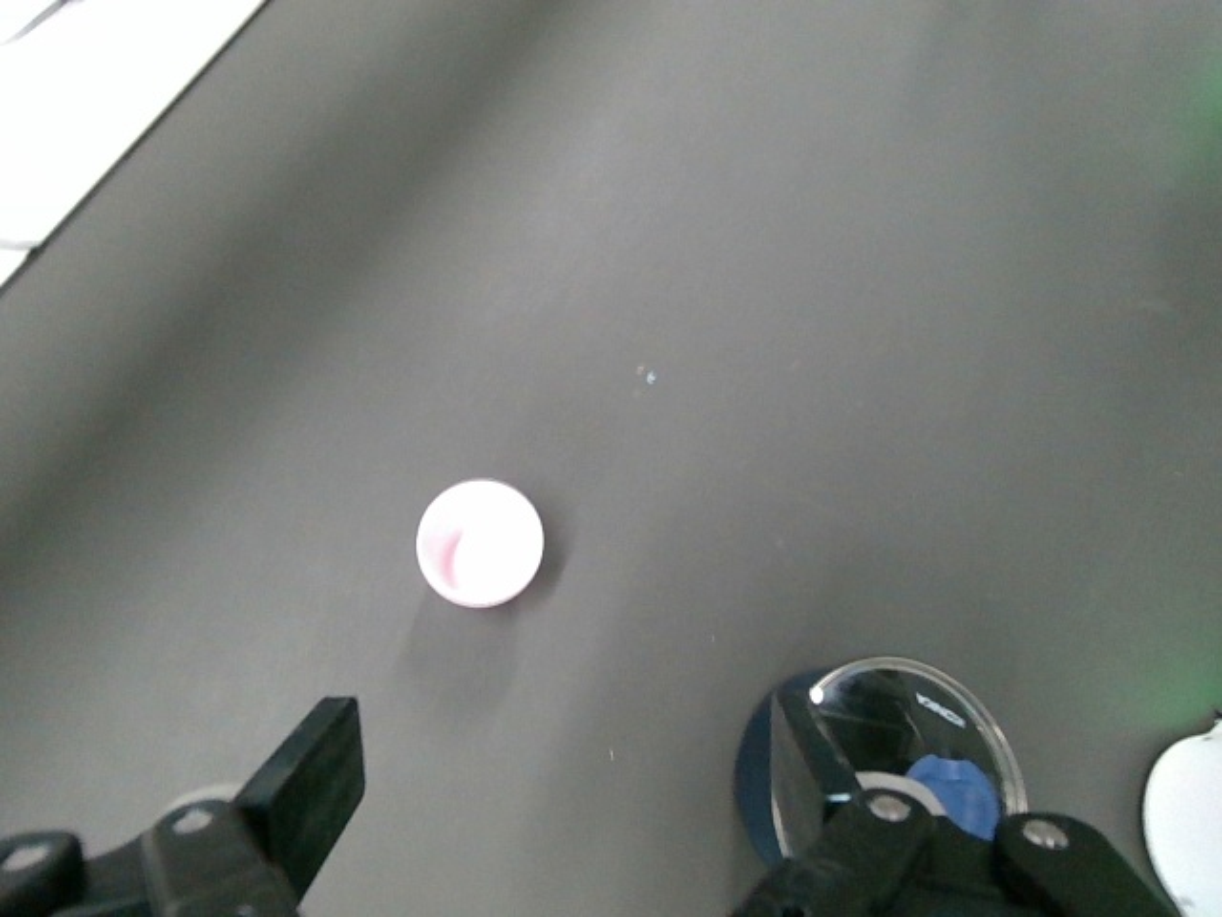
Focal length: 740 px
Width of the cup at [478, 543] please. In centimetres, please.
7.9 cm
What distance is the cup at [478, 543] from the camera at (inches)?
19.6 in
